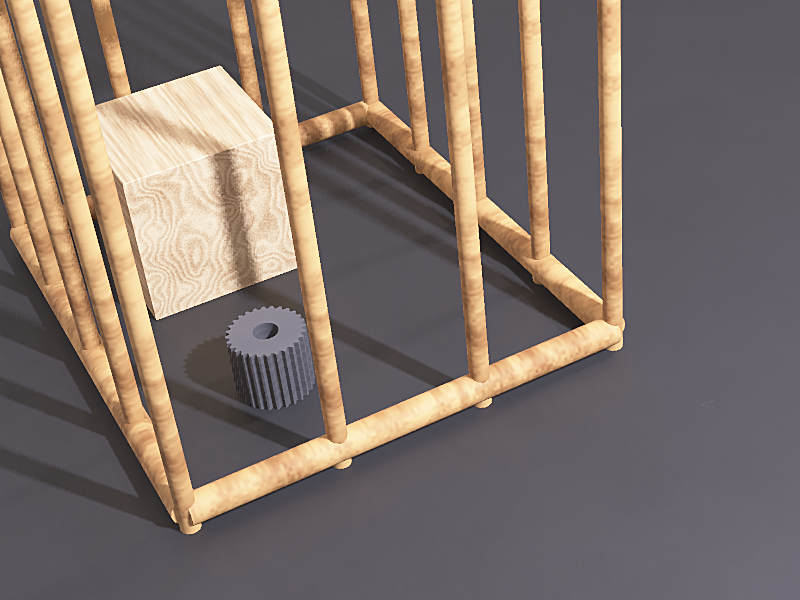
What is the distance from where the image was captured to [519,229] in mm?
545

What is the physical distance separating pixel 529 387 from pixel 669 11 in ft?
0.895

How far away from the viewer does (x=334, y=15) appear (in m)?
0.723

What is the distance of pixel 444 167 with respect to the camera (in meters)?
0.583

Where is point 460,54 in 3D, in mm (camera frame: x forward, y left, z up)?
(408, -17, 68)

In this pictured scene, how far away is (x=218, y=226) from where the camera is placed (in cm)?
53.2

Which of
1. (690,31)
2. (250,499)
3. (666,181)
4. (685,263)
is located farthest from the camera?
(690,31)

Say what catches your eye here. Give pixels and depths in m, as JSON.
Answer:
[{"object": "block", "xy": [197, 189], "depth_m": 0.519}]

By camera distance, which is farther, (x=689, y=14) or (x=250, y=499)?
(x=689, y=14)

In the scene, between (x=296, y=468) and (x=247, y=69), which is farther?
(x=247, y=69)

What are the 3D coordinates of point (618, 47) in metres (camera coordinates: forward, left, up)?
(0.434, -0.064, 0.074)

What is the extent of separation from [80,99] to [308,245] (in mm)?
84

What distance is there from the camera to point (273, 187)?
53.4 centimetres

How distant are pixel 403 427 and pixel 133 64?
306mm

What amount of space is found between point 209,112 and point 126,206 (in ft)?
0.167

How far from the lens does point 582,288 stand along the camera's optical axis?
51.2 cm

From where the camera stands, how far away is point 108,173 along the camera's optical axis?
376 millimetres

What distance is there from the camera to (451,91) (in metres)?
0.415
